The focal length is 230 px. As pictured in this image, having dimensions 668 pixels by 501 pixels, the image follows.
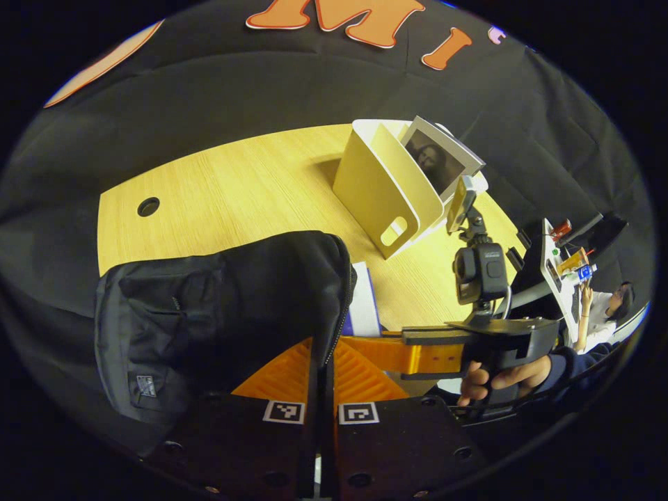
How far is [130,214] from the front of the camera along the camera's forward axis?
329 millimetres

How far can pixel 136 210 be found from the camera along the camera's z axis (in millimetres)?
337

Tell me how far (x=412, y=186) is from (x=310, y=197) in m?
0.212

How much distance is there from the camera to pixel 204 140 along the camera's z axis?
0.422m

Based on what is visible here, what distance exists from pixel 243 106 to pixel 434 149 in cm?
43.0

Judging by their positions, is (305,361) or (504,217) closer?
(305,361)

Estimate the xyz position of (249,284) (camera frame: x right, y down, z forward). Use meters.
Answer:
(-0.101, 0.047, 0.251)

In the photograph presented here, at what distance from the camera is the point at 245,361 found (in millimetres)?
219

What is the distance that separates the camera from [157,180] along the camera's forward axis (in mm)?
384

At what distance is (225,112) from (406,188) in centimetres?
44.5

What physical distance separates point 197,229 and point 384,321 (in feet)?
1.283

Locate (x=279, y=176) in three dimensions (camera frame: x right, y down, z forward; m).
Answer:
(-0.121, -0.192, 0.468)

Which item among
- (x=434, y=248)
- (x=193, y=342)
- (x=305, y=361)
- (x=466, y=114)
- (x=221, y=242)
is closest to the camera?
(x=305, y=361)

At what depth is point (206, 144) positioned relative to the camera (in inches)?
17.23

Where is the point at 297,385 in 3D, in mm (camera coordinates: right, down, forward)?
(-15, 67, 80)

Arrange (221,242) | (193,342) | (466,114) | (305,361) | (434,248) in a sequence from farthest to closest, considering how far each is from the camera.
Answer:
(466,114) > (434,248) > (221,242) > (193,342) > (305,361)

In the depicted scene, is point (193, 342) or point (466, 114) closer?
point (193, 342)

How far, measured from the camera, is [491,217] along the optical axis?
653mm

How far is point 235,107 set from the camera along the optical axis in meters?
0.374

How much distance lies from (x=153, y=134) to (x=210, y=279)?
0.401 m

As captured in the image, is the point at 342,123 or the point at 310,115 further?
the point at 342,123

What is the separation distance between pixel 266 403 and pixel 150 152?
583 mm

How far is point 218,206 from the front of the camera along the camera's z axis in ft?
1.287
